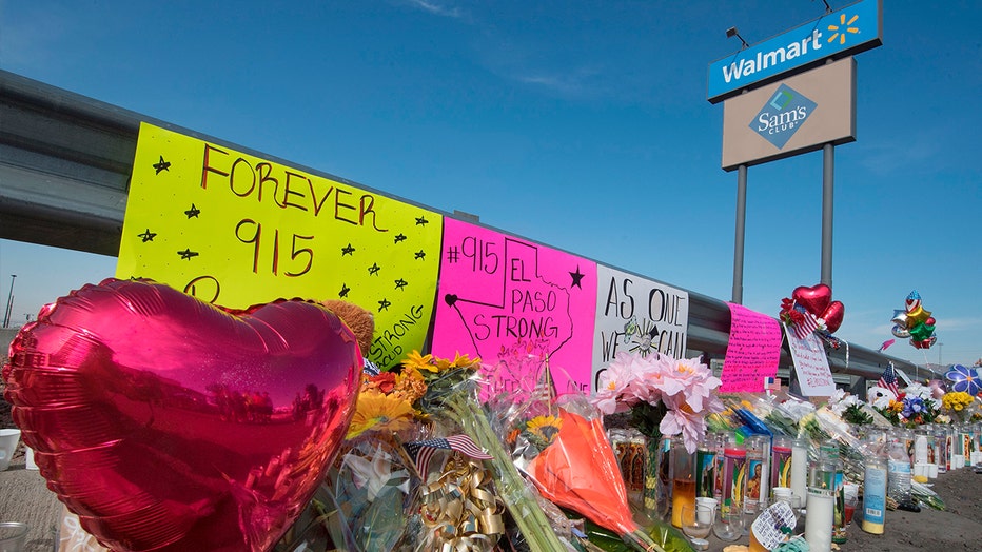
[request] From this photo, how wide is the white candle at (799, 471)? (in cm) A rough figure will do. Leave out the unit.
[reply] 5
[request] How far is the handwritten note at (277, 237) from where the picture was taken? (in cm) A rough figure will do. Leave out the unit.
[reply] 127
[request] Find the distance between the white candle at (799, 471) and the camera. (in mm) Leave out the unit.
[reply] 1981
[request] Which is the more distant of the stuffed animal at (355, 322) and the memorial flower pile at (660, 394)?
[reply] memorial flower pile
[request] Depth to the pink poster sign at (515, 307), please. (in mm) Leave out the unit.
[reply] 1742
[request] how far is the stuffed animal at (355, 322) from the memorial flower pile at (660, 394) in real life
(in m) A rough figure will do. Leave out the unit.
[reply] 0.84
